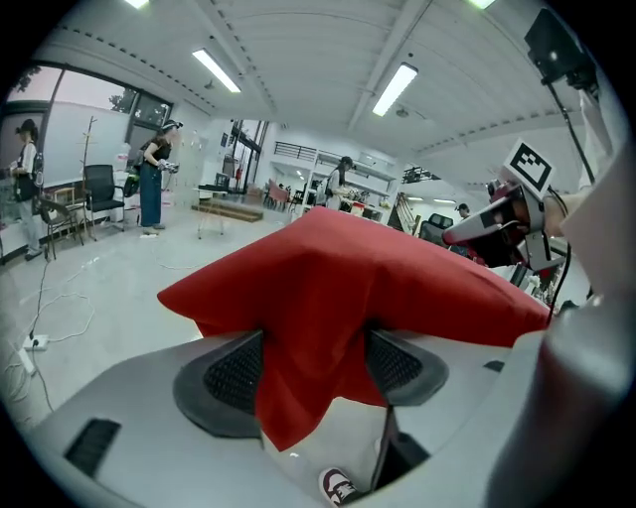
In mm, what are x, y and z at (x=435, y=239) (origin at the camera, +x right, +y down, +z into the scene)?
(1605, -223, 1623)

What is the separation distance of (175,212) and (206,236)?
1.477 meters

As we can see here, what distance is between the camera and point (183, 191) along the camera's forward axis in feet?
8.376

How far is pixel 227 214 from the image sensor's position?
3.034 metres

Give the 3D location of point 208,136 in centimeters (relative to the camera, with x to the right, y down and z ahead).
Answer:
(-282.0, -327.1, 290.2)

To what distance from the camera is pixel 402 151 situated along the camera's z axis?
9.621 ft

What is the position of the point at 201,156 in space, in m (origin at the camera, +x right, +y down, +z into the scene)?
(-2.645, -2.401, 2.677)

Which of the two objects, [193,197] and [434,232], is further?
[193,197]

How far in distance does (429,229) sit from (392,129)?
247.7cm

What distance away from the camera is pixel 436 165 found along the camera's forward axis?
112.60 inches

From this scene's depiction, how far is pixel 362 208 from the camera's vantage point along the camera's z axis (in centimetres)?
206.0

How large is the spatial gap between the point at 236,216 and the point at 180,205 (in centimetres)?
134.4

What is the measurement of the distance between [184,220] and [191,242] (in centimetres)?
105.8

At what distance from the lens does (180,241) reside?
1.495m

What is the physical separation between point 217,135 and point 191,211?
2.612m

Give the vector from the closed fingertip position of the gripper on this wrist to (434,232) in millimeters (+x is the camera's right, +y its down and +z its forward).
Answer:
(1601, -370, 1529)

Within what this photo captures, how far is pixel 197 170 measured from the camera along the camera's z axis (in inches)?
107.21

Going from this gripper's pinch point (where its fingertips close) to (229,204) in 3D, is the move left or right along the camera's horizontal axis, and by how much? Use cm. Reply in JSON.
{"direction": "left", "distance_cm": 208.0}

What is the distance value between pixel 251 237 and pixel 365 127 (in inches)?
137.02

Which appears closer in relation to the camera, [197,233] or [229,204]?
[197,233]

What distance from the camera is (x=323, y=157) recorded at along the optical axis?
9.450 feet

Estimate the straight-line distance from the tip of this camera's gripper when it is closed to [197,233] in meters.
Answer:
2.431

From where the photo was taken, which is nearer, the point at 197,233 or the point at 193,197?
the point at 197,233

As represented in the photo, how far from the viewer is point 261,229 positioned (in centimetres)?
282.6
